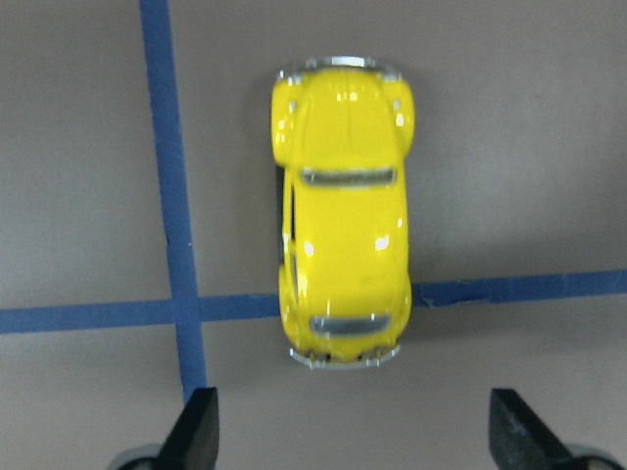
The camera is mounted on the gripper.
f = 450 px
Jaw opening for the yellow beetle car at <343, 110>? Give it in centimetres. roughly 4 cm
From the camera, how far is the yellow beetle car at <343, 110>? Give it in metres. roughly 0.13 m
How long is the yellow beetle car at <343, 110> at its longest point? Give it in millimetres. roughly 110 mm
